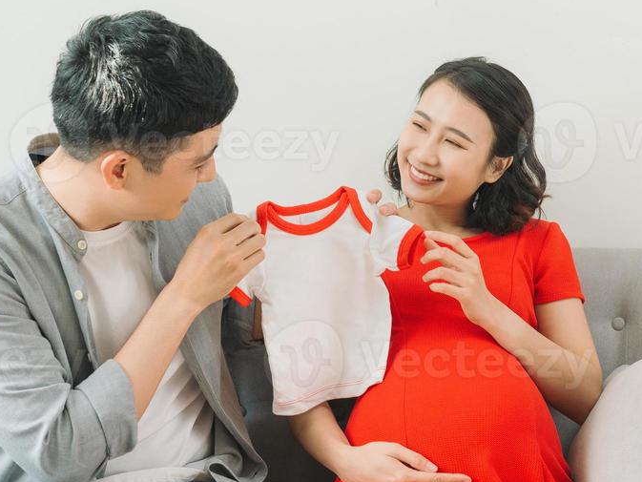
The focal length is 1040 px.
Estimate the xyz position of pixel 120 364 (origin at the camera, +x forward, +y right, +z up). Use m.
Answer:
(1.54, -0.29, -0.18)

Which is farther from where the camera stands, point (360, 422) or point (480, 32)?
point (480, 32)

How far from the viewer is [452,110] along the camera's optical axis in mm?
1853

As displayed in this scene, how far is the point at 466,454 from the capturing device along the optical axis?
167 centimetres

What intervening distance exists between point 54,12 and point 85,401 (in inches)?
39.9

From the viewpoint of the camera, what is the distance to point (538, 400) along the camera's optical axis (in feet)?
5.77

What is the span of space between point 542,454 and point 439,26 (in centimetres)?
93

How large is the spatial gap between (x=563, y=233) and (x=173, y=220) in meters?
0.82

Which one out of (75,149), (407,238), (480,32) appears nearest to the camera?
(75,149)

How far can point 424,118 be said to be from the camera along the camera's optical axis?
187 centimetres

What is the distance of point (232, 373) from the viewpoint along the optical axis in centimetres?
193

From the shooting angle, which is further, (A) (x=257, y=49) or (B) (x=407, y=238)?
(A) (x=257, y=49)

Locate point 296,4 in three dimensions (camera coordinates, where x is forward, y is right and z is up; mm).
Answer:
(2168, -52, 500)

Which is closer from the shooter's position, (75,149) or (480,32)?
(75,149)

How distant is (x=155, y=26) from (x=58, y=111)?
20 centimetres

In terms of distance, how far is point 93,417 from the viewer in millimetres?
1492

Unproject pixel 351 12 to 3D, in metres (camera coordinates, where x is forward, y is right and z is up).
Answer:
(2.17, 0.06, 0.48)

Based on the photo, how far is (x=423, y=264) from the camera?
6.14 feet

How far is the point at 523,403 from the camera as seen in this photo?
172 centimetres

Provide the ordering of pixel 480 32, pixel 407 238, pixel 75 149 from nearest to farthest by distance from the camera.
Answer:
1. pixel 75 149
2. pixel 407 238
3. pixel 480 32

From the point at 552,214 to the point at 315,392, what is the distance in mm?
760

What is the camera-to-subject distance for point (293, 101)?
2203 millimetres

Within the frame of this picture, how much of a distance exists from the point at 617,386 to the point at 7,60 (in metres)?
1.40
